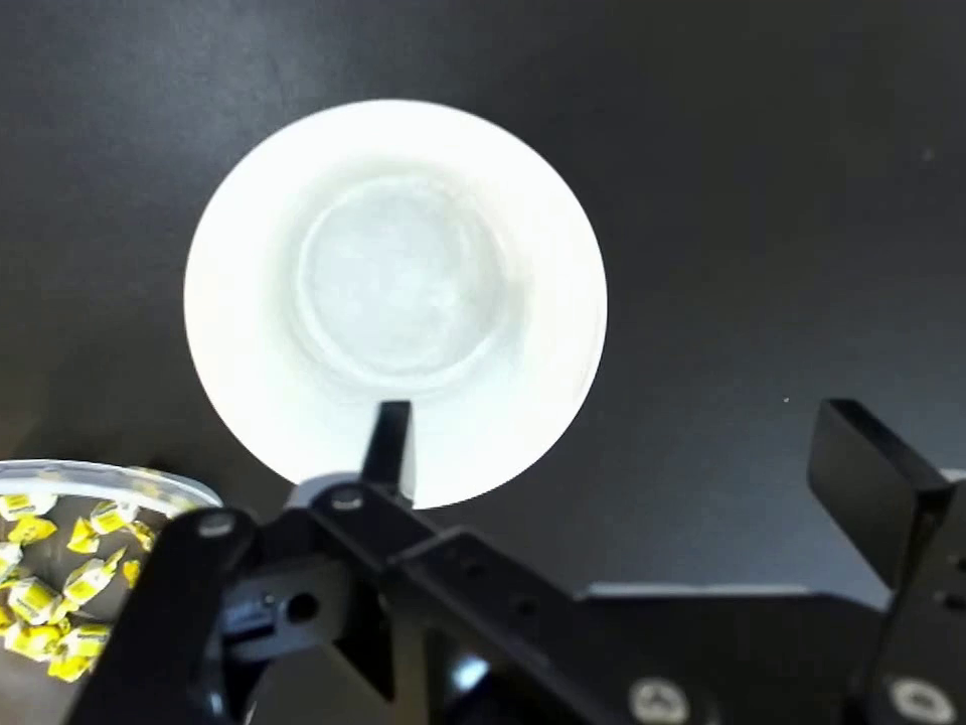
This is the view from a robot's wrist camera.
Q1. Bucketing x into two bins where bin 0 is the left half, which does the candy at (4, 555) fall in, column 1 or column 0?
A. column 1 B. column 0
A1. B

Q2. Assuming grippers parked at each side edge of the image and the closer one picks things up, will the left gripper pick up the candy at (4, 555)?
A. yes B. no
A2. A

